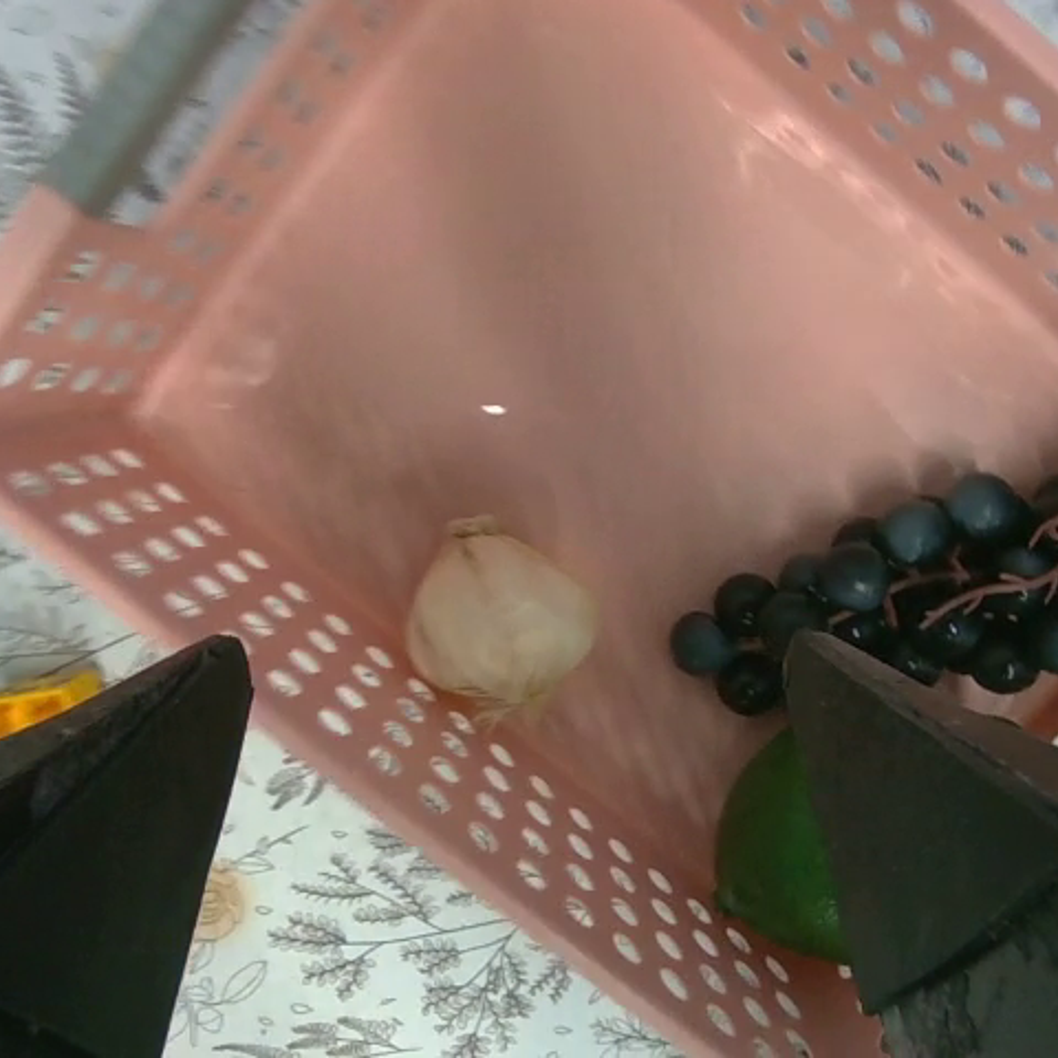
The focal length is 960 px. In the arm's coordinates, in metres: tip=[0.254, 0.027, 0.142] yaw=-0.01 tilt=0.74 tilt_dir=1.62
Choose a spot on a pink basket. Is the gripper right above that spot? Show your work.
Pink basket: at (631, 274)
Going straight down, the gripper lands at: (543, 551)
Offset right in the picture ≈ 0.025 m
Offset up in the picture ≈ 0.076 m
Picture right, in the arm's axes = (cos(yaw), sin(yaw)) = (cos(-0.01), sin(-0.01)) = (1.000, -0.010)
Picture up, in the arm's axes = (-sin(yaw), cos(yaw)) = (0.010, 1.000)
Move = offset right · picture right + offset up · picture up = 0.025 · (1.000, -0.010) + 0.076 · (0.010, 1.000) = (0.026, 0.076) m
Goal = tip + move = (0.254, 0.027) + (0.026, 0.076) = (0.280, 0.103) m
Distance to move = √(0.026² + 0.076²) = 0.080 m
Lined up (within 0.02 m)? 0.080 ≥ 0.02, so no
